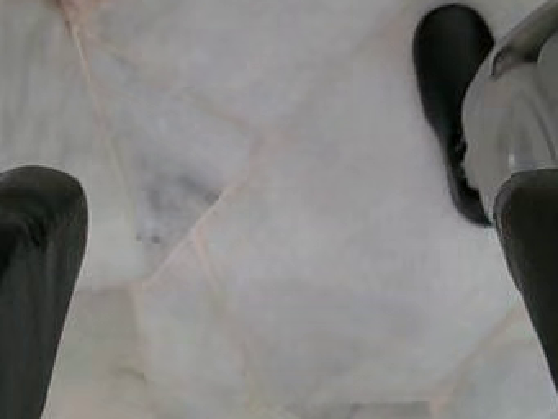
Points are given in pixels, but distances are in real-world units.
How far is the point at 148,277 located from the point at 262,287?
0.121m

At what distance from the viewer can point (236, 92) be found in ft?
2.029

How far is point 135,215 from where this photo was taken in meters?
0.670

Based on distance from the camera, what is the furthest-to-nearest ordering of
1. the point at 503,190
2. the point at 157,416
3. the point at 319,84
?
1. the point at 157,416
2. the point at 319,84
3. the point at 503,190

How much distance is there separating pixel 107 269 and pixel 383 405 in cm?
31.5

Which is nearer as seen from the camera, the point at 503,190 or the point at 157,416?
the point at 503,190

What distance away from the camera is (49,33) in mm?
630

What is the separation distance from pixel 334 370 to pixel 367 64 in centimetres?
30.8

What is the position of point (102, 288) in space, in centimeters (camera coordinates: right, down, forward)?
(-18.8, 8.4, 70.2)

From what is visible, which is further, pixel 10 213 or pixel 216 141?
pixel 216 141

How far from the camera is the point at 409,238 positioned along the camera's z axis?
63.2cm

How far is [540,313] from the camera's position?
0.095 metres

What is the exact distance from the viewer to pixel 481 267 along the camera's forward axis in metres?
0.629

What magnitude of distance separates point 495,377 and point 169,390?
0.335 meters

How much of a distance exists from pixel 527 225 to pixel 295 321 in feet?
1.935

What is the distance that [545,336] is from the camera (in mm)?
94

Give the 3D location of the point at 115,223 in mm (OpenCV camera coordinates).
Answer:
(-169, 14, 677)

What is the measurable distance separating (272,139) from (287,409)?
0.286 m

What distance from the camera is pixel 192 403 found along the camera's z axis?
0.723 metres

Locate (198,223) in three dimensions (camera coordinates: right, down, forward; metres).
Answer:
(-0.081, 0.013, 0.661)

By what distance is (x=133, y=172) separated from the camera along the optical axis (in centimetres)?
65.7

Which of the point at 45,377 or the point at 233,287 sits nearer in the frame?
the point at 45,377

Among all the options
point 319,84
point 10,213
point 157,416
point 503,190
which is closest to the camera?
point 10,213
